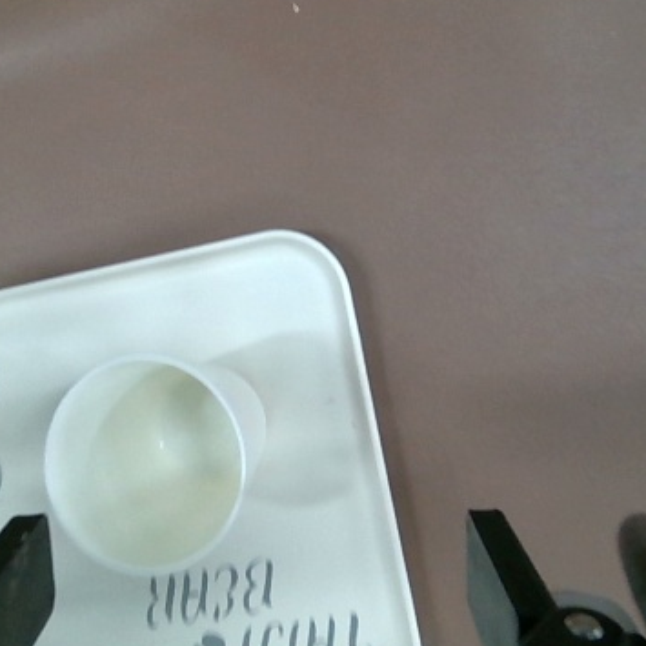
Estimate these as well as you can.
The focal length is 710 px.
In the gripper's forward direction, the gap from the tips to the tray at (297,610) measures 13.7 cm.
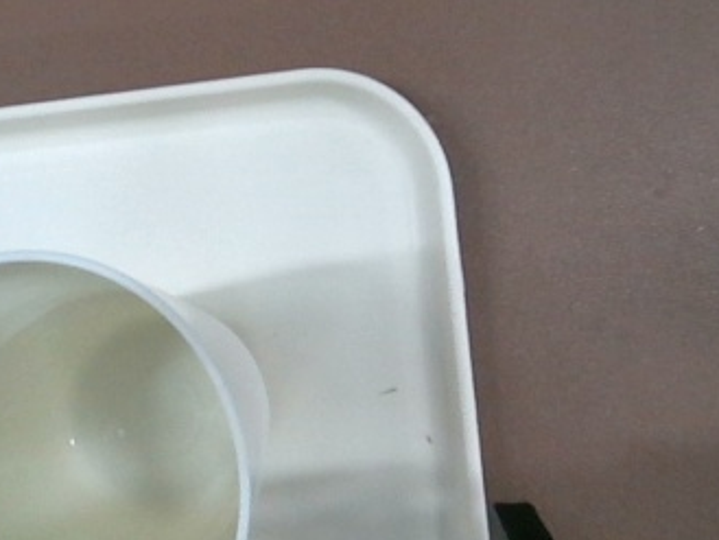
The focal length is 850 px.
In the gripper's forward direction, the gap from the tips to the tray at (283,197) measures 5.8 cm.
